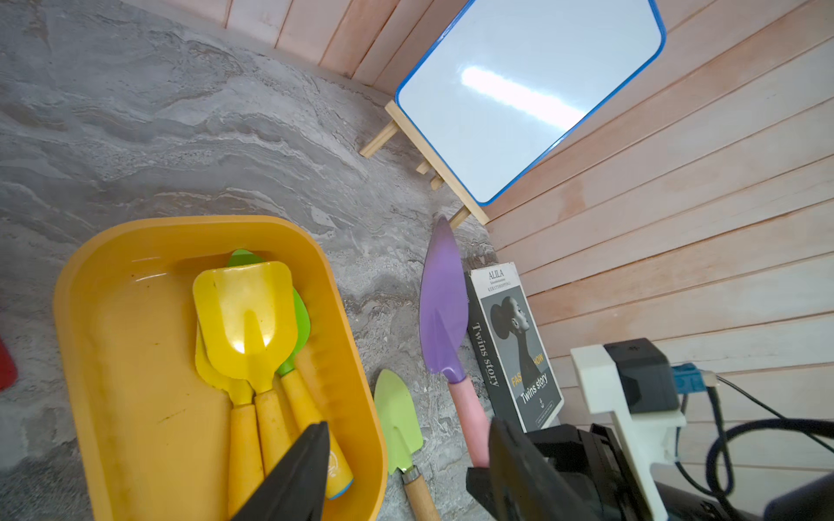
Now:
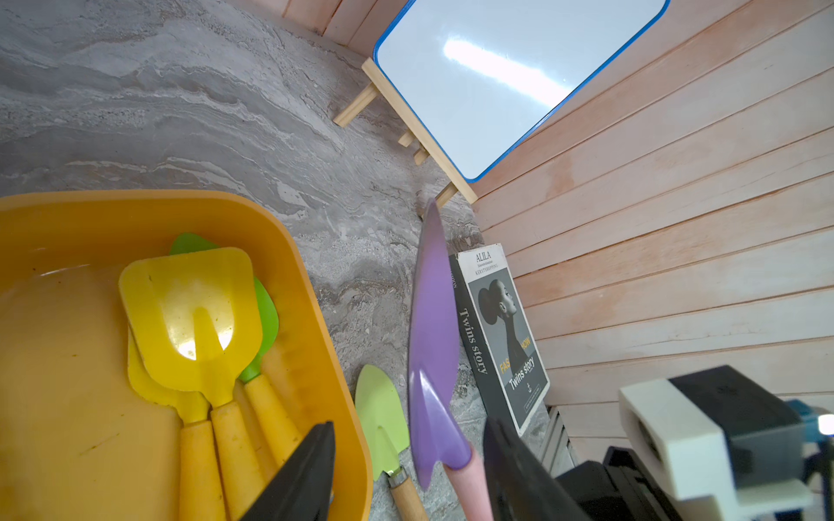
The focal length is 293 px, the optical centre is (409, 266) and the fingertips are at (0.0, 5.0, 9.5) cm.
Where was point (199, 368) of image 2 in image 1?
[246, 360]
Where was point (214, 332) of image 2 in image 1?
[259, 331]
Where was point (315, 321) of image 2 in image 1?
[341, 325]
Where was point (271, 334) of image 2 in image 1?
[304, 335]
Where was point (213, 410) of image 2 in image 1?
[256, 396]
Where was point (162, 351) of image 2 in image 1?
[220, 344]
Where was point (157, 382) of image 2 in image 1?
[216, 369]
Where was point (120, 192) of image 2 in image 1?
[194, 218]
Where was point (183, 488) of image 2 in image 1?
[232, 457]
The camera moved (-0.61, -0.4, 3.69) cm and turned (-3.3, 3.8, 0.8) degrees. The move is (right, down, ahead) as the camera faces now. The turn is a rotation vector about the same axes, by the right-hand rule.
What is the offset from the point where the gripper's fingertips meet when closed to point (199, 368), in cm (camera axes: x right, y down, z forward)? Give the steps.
Same point in image 1: (246, 360)
Lens distortion: small
With the camera's turn undone = (246, 360) rotated by (3.3, -3.8, -0.8) degrees = (224, 347)
Disparity in x = 224 - 199 = 25 px
Pixels from centre = 224 - 409 = -185 px
Depth = (focal length * move right - pixels from centre * move ahead) / disparity = (293 * (-0.61) - (-185) * 3.69) / 25 = (-178.73 - (-682.65)) / 25 = 503.92 / 25 = 20.2 cm
Right of the camera ≈ -14.5 cm
Down from the camera ≈ 6.6 cm
Offset = (right, down, depth) - fingertips = (-14.5, 6.6, 20.2) - (0.0, 5.0, 9.5) = (-14.5, 1.6, 10.7) cm
Between the fingers? no
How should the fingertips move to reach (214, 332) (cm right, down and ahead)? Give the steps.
Same point in image 1: (259, 331)
Lens distortion: small
With the camera's turn undone = (259, 331) rotated by (3.3, -3.8, -0.8) degrees = (236, 318)
Disparity in x = 236 - 214 = 22 px
Pixels from centre = 236 - 409 = -173 px
Depth = (focal length * move right - pixels from centre * move ahead) / disparity = (293 * (-0.61) - (-173) * 3.69) / 22 = (-178.73 - (-638.37)) / 22 = 459.64 / 22 = 20.9 cm
Right of the camera ≈ -13.9 cm
Down from the camera ≈ 4.4 cm
Offset = (right, down, depth) - fingertips = (-13.9, 4.4, 20.9) - (0.0, 5.0, 9.5) = (-13.9, -0.6, 11.4) cm
Between the fingers? no
